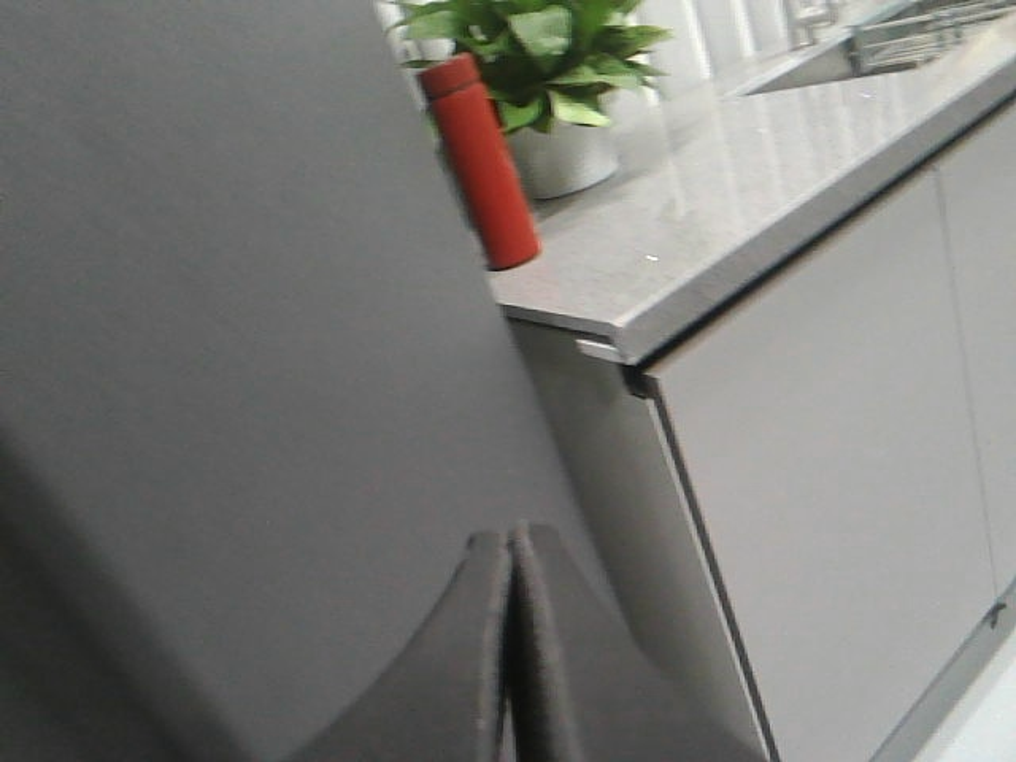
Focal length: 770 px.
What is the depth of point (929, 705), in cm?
115.4
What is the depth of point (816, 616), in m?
0.94
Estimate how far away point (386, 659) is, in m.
0.52
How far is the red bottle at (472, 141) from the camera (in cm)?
85.2
